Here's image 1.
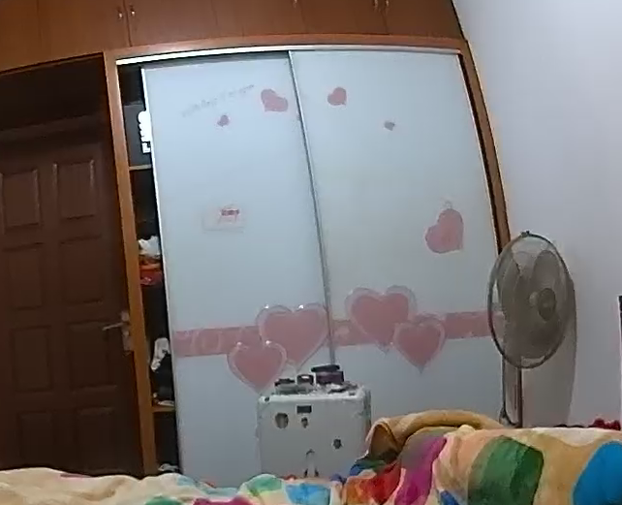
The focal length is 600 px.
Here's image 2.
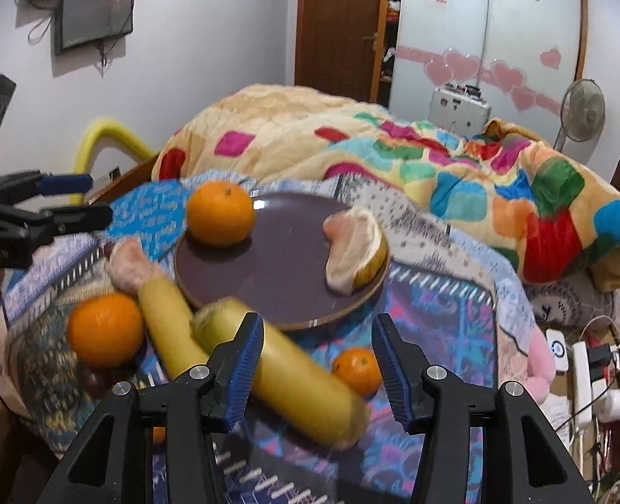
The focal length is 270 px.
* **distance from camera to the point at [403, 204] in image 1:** 2.41 m.
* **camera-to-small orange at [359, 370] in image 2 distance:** 0.15 m.
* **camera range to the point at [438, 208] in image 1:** 2.43 m.
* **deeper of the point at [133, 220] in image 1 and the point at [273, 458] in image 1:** The point at [133, 220] in image 1.
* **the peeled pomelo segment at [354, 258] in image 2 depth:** 0.21 m.
